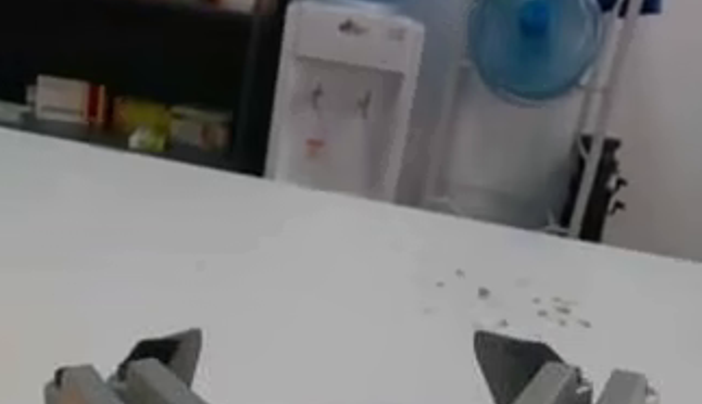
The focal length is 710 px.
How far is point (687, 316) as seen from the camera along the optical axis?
0.536 metres

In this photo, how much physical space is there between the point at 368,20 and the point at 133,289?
3.776 ft

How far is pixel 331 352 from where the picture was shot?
0.403 meters

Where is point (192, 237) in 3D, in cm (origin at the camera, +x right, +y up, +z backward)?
(-11.5, -2.6, -51.0)

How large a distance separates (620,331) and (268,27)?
144.1cm

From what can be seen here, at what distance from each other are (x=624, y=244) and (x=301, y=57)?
1074 millimetres

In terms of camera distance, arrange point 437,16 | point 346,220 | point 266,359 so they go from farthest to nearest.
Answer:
point 437,16 → point 346,220 → point 266,359

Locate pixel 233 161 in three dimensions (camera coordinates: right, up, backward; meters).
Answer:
(-0.301, 0.103, -1.794)

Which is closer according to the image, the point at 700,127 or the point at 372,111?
the point at 372,111

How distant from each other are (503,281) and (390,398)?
0.192 meters

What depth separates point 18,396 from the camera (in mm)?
318

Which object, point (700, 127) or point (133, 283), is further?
point (700, 127)

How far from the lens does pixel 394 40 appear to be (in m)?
1.485

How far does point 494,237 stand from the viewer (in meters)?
0.617

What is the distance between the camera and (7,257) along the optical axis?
0.434 meters

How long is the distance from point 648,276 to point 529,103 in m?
1.043

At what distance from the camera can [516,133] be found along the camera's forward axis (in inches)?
74.78

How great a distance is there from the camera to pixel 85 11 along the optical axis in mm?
1853

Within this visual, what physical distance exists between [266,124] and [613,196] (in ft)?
3.124

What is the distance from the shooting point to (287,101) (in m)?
1.549

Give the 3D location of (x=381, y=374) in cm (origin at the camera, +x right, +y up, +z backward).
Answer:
(1.6, -9.3, -39.1)

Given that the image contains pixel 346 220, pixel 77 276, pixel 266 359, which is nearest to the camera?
pixel 266 359

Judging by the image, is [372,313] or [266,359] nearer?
[266,359]
